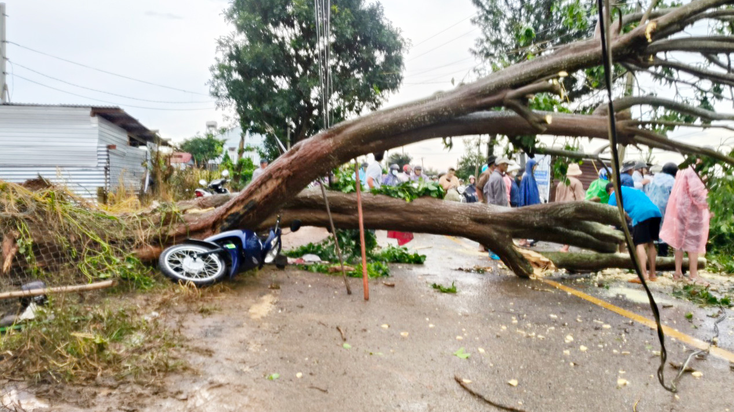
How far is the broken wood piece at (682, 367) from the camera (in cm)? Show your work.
Edge pixels: (670, 367), (695, 369)
Real span ≈ 19.7 cm
Apparent span = sqrt((695 - 670)^2 + (369 - 367)^2) = 25 px
Focal length ≈ 480 px
Distance from the camera = focal length * real span / apparent span = 480 * 19.7 / 25 = 378.2 cm
